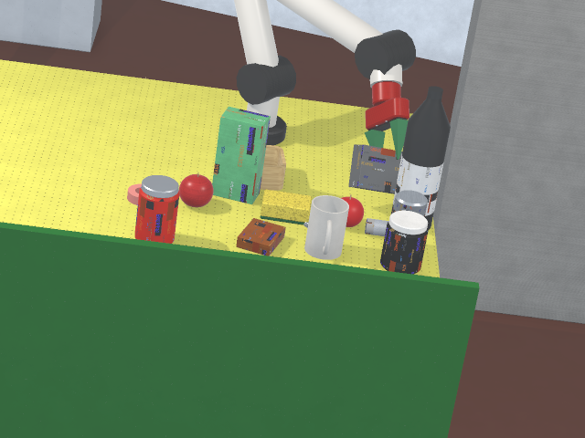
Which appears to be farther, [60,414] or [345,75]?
[345,75]

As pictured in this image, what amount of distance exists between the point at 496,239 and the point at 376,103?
129.7 cm

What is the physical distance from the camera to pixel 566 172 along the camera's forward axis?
4843 millimetres

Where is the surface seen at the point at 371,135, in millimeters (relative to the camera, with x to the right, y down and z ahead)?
(171, -180, 3767)

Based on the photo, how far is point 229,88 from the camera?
622.0 cm

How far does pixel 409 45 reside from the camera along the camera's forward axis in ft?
12.41

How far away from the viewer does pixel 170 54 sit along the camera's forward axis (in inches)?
252.58

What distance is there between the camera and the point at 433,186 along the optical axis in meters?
3.61

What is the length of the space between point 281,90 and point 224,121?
1.072 feet

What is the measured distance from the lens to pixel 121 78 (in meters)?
4.14

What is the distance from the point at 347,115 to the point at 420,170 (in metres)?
0.58

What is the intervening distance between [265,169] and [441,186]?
1.34 m

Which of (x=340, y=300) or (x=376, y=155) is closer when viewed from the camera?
(x=340, y=300)

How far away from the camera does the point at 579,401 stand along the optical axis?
185.17 inches

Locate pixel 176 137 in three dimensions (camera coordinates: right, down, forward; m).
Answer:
(-0.258, -0.183, 3.900)

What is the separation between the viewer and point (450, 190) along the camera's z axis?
4877mm

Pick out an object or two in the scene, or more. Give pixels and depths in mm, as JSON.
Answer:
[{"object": "box", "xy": [240, 154], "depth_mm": 3618}]

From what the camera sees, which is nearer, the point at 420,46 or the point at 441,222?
the point at 441,222
